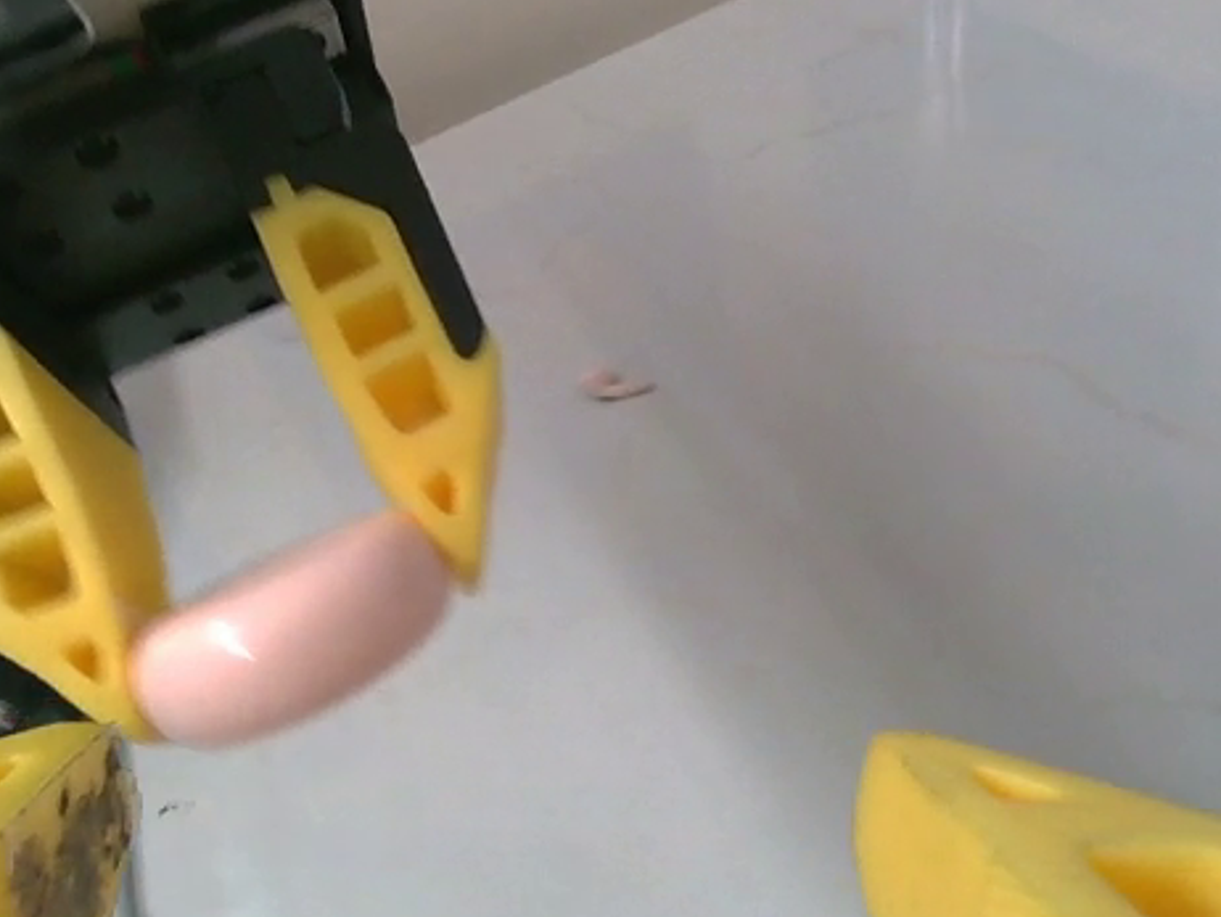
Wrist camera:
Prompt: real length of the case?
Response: I'd guess 4.6 centimetres.

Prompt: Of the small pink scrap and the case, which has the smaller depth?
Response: The case, it seems.

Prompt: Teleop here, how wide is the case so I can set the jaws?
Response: Roughly 2.0 centimetres.

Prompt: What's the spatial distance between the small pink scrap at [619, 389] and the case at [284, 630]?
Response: 36.3 centimetres

